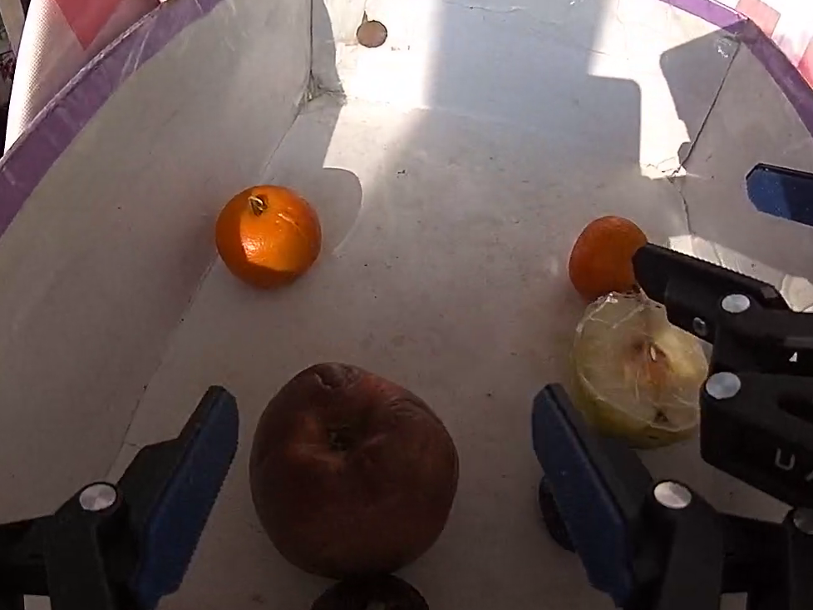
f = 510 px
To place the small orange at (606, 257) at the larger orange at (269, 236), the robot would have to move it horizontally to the left in the image.
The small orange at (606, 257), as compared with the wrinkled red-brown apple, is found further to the right in the image.
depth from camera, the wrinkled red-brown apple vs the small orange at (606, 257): closer
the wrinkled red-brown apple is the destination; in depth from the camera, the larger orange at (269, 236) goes closer
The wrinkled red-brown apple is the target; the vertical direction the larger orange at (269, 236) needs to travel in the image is down.
